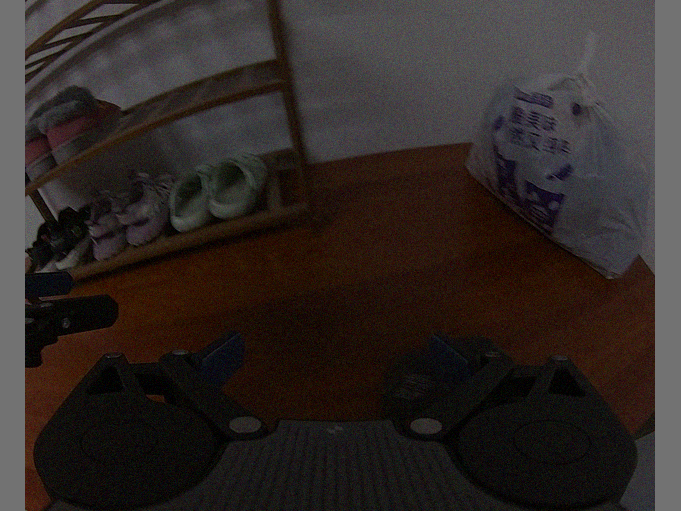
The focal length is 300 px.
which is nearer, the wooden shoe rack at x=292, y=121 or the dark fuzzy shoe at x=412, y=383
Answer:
the dark fuzzy shoe
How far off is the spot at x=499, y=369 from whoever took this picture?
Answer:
0.077 m
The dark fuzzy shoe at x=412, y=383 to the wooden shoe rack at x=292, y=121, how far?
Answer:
0.330 m
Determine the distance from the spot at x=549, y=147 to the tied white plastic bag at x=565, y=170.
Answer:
0.038 m
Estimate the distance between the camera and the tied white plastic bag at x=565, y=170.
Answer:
0.320 m
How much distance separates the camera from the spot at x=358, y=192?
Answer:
0.566 m
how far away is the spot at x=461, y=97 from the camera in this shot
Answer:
0.594 m
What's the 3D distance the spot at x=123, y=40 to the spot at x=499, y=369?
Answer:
0.687 m
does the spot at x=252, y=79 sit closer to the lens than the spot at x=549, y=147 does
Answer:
no
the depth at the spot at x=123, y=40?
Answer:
0.360 m
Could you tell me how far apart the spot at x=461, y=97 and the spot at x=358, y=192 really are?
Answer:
0.342 m
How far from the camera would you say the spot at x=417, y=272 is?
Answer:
0.421 m
